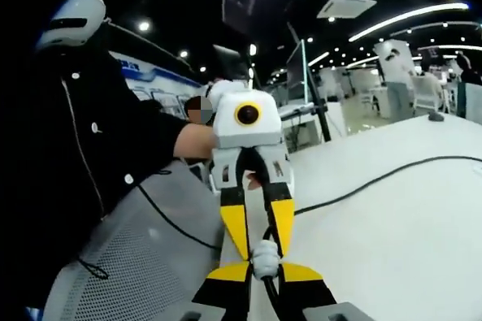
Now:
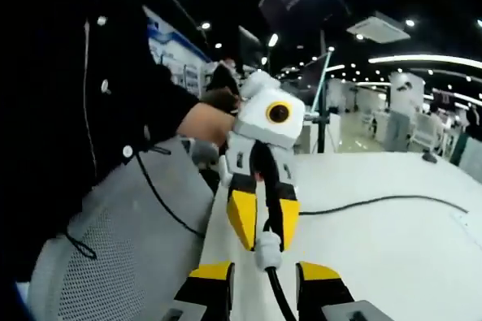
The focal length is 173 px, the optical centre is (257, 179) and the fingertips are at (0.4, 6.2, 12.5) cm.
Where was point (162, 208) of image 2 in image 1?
[173, 229]
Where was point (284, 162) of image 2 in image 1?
[274, 160]
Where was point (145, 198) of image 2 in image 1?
[154, 223]
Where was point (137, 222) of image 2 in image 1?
[150, 245]
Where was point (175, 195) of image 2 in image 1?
[186, 214]
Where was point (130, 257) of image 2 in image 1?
[146, 278]
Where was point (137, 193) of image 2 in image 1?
[147, 220]
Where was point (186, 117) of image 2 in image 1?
[177, 140]
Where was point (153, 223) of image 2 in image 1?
[166, 243]
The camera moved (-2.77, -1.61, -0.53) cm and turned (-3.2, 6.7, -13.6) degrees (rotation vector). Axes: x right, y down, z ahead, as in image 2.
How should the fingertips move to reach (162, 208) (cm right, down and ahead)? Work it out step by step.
Match in image 1: (173, 229)
Lens distortion: large, but it has little effect on this depth
With the camera's turn undone = (173, 229) rotated by (3.2, -6.7, 13.6) degrees = (139, 197)
Parallax in x = 139 − 162 = -23 px
Pixels from centre = 139 − 257 = -118 px
Depth = (focal length × move right − pixels from centre × move ahead) / parallax = (173 × (-2.77) − (-118) × (-0.53)) / (-23) = (-479.21 − 62.54) / (-23) = -541.75 / (-23) = 23.6 cm
Right of the camera ≈ -14.9 cm
Down from the camera ≈ 4.4 cm
From the fingertips = (right, down, depth) − fingertips = (-14.9, 4.4, 23.6) − (0.4, 6.2, 12.5) = (-15.3, -1.8, 11.1) cm
Between the fingers? no
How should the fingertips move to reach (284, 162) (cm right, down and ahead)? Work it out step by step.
Match in image 1: (274, 160)
Lens distortion: small
With the camera's turn undone = (274, 160) rotated by (3.2, -6.7, 13.6) degrees = (259, 153)
Parallax in x = 259 − 284 = -25 px
Pixels from centre = 259 − 257 = 2 px
Depth = (focal length × move right − pixels from centre × move ahead) / parallax = (173 × (-2.77) − 2 × (-0.53)) / (-25) = (-479.21 − (-1.06)) / (-25) = -478.15 / (-25) = 19.1 cm
Right of the camera = (x − centre x) × depth / focal length = (284 − 257) × 19.1 / 173 = 3.0 cm
Down from the camera = (y − centre y) × depth / focal length = (162 − 179) × 19.1 / 173 = -1.9 cm
From the fingertips = (right, down, depth) − fingertips = (3.0, -1.9, 19.1) − (0.4, 6.2, 12.5) = (2.6, -8.1, 6.6) cm
Between the fingers? no
